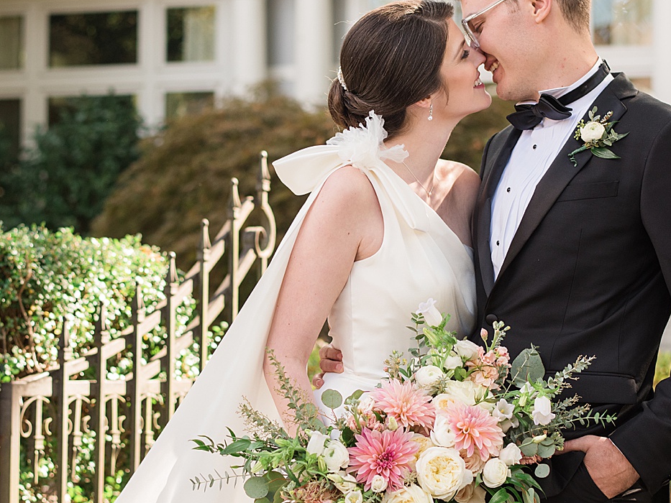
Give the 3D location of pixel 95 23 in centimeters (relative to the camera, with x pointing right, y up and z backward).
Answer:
(-255, 242, -1243)

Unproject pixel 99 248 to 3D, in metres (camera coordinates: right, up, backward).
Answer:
(-0.83, 0.01, -4.11)

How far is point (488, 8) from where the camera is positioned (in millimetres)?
2736

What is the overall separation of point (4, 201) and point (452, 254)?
32.4 ft

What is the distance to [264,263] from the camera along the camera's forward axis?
435 centimetres

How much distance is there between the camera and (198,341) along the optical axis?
4620 millimetres

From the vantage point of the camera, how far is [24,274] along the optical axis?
3.77 m

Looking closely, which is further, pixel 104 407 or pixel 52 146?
pixel 52 146

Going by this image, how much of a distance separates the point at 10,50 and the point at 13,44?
0.25 ft

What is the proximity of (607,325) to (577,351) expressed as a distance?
8 centimetres

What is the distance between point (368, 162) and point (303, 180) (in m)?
0.25

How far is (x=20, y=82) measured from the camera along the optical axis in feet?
40.9

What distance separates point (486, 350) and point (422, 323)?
17 cm

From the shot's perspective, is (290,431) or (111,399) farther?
(111,399)

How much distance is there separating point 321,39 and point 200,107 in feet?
5.06

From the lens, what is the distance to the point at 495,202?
2.80 metres

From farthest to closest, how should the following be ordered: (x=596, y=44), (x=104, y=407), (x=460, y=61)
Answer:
(x=596, y=44) → (x=104, y=407) → (x=460, y=61)

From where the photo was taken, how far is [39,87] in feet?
40.8

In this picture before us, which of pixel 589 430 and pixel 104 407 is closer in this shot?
pixel 589 430

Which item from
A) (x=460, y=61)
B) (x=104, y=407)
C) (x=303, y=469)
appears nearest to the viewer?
(x=303, y=469)

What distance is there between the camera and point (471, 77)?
282cm

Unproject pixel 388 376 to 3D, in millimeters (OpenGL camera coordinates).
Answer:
(121, -288, -2691)

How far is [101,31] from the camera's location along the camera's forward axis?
488 inches
